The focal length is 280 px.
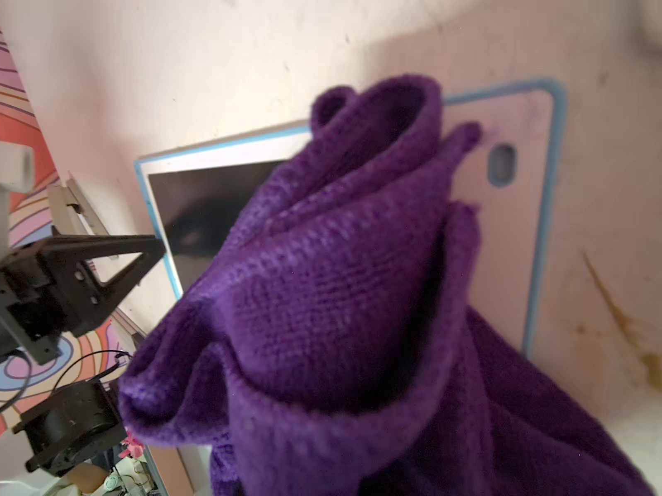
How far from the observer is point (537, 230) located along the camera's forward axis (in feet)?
0.275

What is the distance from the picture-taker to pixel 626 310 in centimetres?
7.7

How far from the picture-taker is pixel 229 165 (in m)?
0.160

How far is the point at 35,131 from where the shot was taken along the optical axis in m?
0.484

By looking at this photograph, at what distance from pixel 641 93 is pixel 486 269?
0.053m

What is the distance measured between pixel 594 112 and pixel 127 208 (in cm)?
37.2

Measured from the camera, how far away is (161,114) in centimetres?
19.2

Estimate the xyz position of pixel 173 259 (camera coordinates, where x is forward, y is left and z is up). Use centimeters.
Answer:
(25.8, 14.9, -1.0)

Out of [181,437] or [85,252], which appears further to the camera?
[85,252]

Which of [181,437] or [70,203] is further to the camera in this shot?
[70,203]

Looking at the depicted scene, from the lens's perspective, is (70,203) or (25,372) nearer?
(70,203)

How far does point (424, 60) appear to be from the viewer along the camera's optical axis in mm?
86

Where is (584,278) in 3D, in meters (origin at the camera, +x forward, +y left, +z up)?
(0.081, -0.071, -0.008)

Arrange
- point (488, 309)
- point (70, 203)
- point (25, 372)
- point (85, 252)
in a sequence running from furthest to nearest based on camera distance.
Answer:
point (25, 372)
point (70, 203)
point (85, 252)
point (488, 309)

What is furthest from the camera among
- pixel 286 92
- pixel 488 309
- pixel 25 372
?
pixel 25 372

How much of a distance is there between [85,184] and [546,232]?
0.522 meters

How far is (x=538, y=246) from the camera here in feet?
0.278

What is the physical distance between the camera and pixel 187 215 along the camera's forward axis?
0.212 meters

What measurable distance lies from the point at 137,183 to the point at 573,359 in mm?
323

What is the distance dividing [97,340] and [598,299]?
0.798 m

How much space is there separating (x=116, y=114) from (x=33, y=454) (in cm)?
36.1

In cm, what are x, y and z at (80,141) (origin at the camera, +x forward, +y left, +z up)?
(33.8, 31.5, 12.5)

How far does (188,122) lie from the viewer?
17.5cm
